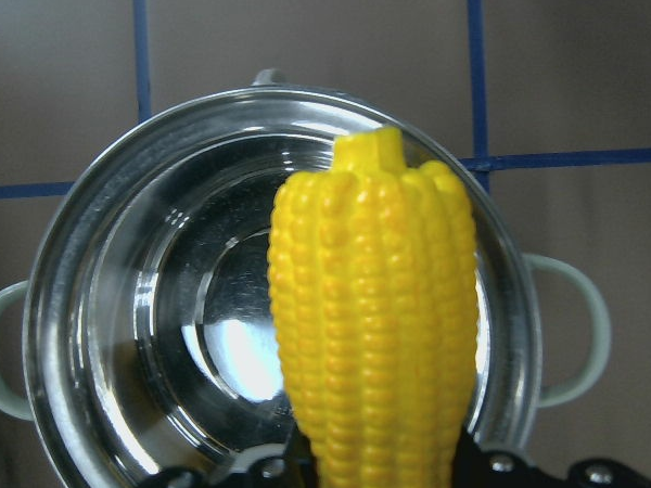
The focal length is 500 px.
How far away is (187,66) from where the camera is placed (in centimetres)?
37.3

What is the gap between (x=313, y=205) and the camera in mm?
118

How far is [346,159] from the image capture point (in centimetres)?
12.6

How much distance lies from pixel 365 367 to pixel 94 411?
0.632 ft

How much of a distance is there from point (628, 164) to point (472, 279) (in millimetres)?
292

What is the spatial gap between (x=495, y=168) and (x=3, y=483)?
0.430m

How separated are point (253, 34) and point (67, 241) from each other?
20.8 cm

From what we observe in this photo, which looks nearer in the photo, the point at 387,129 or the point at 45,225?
the point at 387,129

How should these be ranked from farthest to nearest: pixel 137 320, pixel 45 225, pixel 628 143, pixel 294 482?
1. pixel 45 225
2. pixel 628 143
3. pixel 137 320
4. pixel 294 482

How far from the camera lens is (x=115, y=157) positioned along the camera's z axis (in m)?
0.247

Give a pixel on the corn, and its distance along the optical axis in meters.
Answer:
(370,326), 0.114 meters

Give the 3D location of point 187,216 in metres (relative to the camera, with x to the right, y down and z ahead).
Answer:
(-0.082, -0.016, 0.301)

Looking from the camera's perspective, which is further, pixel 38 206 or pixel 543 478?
pixel 38 206

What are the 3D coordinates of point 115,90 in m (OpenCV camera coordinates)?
(-0.156, -0.114, 0.377)

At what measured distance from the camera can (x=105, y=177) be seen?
0.817 ft

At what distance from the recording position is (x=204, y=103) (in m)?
0.243

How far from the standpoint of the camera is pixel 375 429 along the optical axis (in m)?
0.116

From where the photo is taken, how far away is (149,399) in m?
0.290
